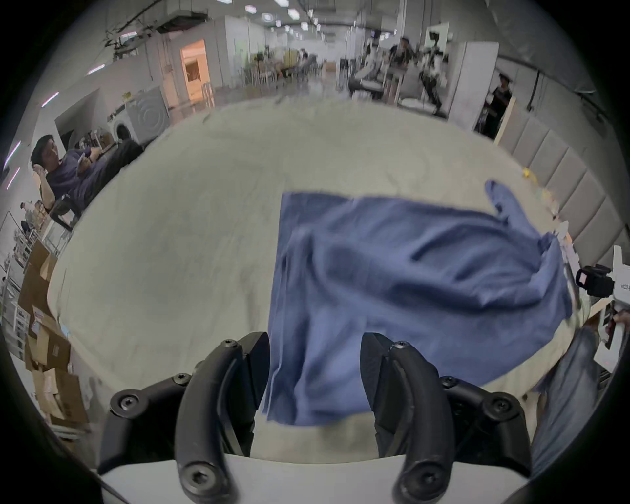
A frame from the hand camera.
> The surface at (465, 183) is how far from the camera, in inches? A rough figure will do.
13
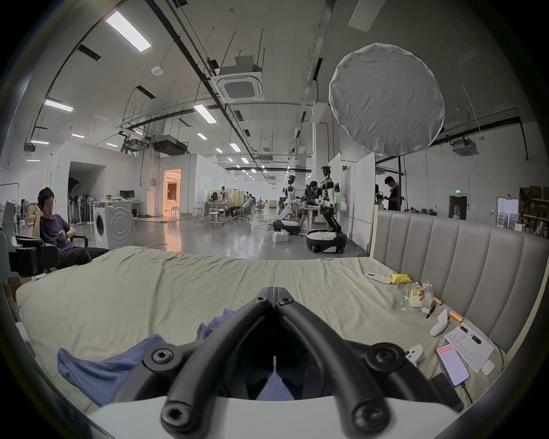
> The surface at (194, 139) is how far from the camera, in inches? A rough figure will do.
267
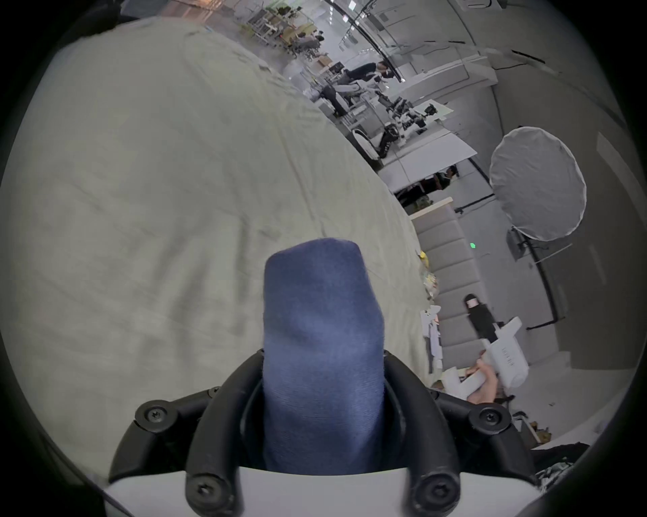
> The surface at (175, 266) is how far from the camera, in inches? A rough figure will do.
6
